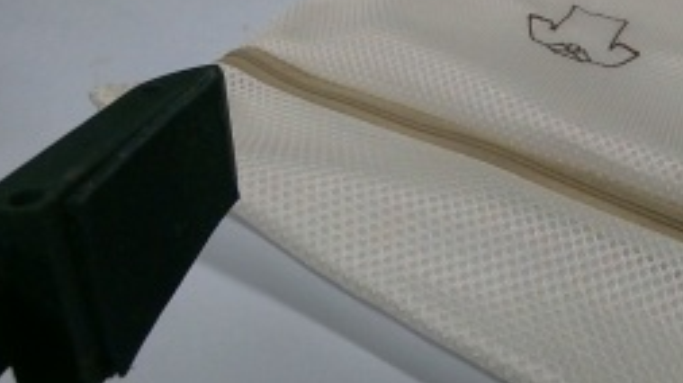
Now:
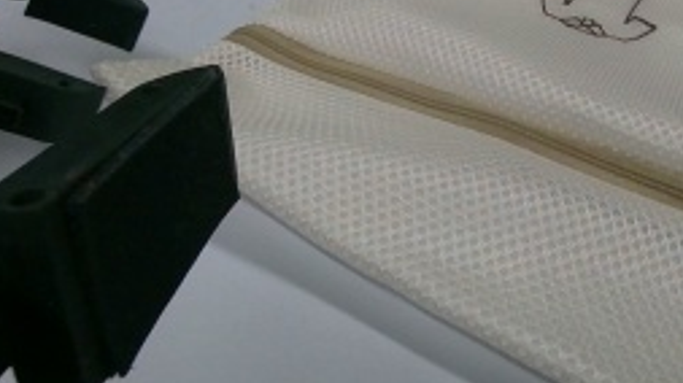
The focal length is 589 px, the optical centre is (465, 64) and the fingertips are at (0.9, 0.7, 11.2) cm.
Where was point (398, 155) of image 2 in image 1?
[390, 179]
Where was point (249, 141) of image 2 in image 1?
[245, 165]
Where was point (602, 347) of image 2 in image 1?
[585, 368]
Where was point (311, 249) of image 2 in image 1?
[304, 270]
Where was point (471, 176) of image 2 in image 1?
[460, 200]
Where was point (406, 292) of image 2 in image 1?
[397, 314]
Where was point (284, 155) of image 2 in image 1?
[279, 178]
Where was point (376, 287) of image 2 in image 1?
[368, 308]
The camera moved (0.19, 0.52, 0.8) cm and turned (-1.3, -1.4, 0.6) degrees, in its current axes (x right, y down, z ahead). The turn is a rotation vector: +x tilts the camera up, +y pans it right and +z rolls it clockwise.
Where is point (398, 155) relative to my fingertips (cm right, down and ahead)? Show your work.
In image 1: (390, 179)
Lens distortion: small
With the camera's turn undone = (390, 179) rotated by (1.3, 1.4, -0.6) degrees = (406, 166)
Parallax in y = 166 - 155 = 11 px
Pixels from centre = 166 - 64 = 102 px
Depth = (focal length × move down - pixels from centre × move ahead) / parallax = (589 × 0.52 - 102 × 0.8) / 11 = (306.28 - 81.6) / 11 = 224.68 / 11 = 20.4 cm
Right of the camera = (x - centre x) × depth / focal length = (398 - 465) × 20.4 / 589 = -2.3 cm
Down from the camera = (y - centre y) × depth / focal length = (155 - 64) × 20.4 / 589 = 3.2 cm
From the fingertips = (right, down, depth) - fingertips = (-2.3, 3.2, 20.4) - (0.9, 0.7, 11.2) = (-3.2, 2.5, 9.2) cm
Would closing now pinch that exact spot? no
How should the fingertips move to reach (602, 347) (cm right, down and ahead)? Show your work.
In image 1: (585, 368)
Lens distortion: small
With the camera's turn undone = (585, 368) rotated by (1.3, 1.4, -0.6) degrees = (602, 351)
Parallax in y = 351 - 347 = 4 px, too small to triangulate
Depth ≈ 16.3 cm
Right of the camera = (x - centre x) × depth / focal length = (602 - 465) × 16.3 / 589 = 3.8 cm
Down from the camera = (y - centre y) × depth / focal length = (347 - 64) × 16.3 / 589 = 7.8 cm
From the fingertips = (right, down, depth) - fingertips = (3.8, 7.8, 16.3) - (0.9, 0.7, 11.2) = (2.9, 7.1, 5.1) cm
Would closing now pinch that exact spot? no
